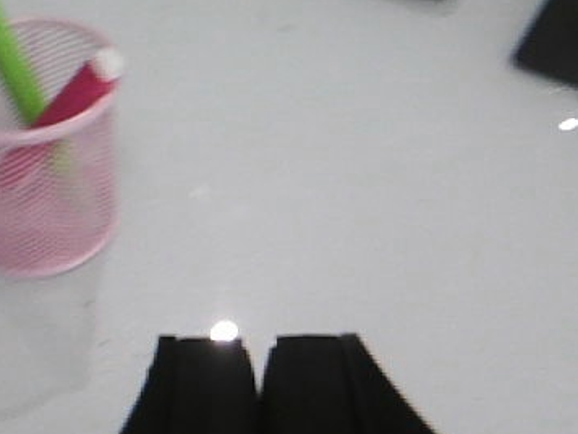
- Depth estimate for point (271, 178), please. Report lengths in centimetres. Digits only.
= 47.4
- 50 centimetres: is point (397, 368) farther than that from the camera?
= No
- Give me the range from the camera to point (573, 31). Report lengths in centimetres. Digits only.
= 60.0
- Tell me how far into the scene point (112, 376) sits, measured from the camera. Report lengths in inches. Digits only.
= 14.9
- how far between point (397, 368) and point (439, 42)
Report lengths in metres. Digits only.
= 0.277
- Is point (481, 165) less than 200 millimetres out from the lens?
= No
